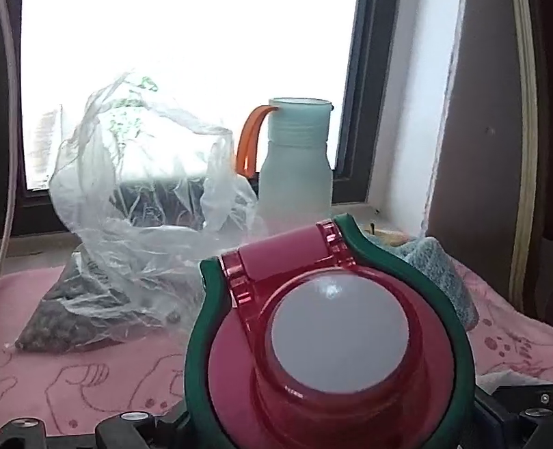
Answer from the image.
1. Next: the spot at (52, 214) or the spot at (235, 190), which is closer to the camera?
Should be the spot at (235, 190).
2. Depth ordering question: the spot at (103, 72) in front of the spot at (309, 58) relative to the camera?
Yep.
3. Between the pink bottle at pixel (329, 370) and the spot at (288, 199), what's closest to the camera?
Pretty sure it's the pink bottle at pixel (329, 370).
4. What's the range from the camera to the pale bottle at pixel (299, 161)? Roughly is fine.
It's about 42 centimetres away.
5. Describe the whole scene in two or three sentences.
A reddish-pink lid with a green rim and a round pale grey top fills the foreground above a pink patterned cloth. Behind it are a crumpled clear plastic bag, a pale bottle with an orange handle and a bluish cloth. Bright daylight comes through a dark-framed window.
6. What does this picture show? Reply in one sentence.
A pinkish-red lid with a green rim is seen close up, with a clear plastic bag and a pale bottle behind it by a bright window.
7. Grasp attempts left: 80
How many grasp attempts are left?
There are 80 grasp attempts left.
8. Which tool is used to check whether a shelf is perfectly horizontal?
A spirit level
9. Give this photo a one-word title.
Windowside
